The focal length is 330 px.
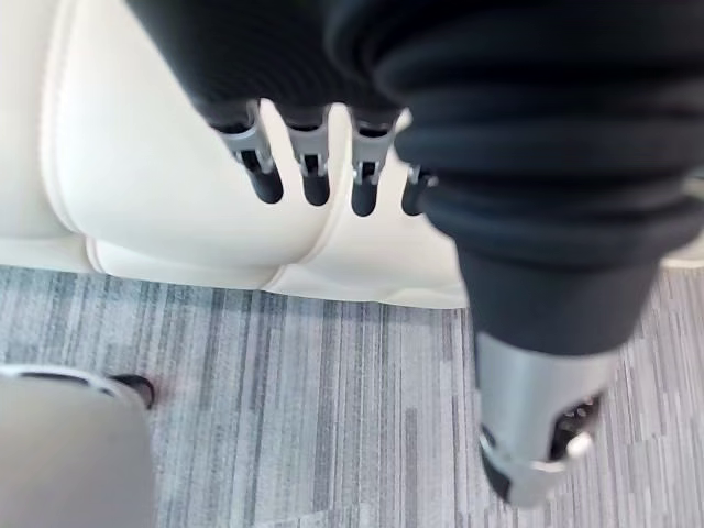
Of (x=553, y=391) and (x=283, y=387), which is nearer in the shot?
(x=553, y=391)

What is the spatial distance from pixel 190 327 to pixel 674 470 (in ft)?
5.121

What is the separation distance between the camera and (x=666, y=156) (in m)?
0.042

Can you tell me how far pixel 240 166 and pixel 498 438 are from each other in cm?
21.1

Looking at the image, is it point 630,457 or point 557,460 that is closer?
point 557,460

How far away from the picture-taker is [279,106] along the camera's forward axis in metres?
0.088

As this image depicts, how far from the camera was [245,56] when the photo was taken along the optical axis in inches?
2.50

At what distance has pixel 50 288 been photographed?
46.1 cm

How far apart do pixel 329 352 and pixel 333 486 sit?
0.232 m

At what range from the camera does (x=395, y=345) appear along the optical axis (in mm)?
699

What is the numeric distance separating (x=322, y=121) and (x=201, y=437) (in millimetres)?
552

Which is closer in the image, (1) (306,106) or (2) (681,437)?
(1) (306,106)

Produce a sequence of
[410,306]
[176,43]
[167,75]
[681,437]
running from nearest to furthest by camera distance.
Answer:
[176,43]
[167,75]
[410,306]
[681,437]

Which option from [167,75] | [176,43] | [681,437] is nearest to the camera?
[176,43]

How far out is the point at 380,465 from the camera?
635mm

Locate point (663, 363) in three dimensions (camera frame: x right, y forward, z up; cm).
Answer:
(108.1, 117.8, -31.5)

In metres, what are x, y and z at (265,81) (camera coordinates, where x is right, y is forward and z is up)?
(-0.020, 0.070, 0.041)

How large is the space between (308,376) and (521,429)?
0.571 meters

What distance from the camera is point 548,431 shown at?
0.069 metres

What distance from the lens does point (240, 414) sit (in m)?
0.546

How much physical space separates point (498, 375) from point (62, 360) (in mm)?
588

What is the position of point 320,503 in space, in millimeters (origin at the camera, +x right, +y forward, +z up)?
(-69, 576, -395)

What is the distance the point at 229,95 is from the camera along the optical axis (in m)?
0.076
